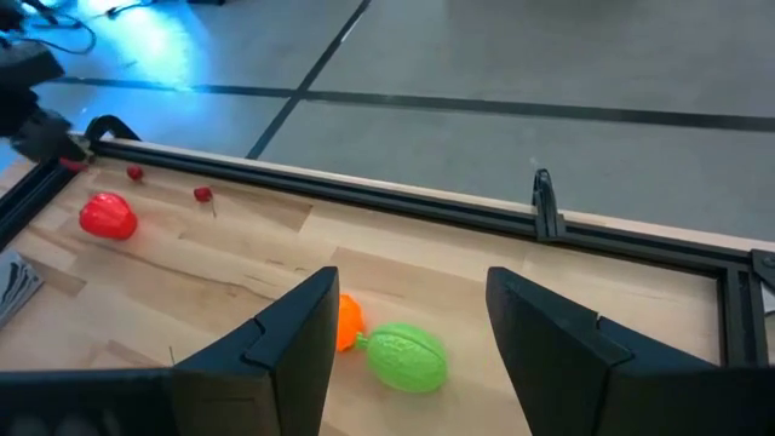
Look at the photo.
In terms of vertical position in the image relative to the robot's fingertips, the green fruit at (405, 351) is further down.
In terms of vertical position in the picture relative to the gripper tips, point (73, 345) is further down.
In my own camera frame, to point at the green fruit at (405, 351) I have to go down.
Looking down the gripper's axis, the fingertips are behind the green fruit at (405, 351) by 0.15 m.
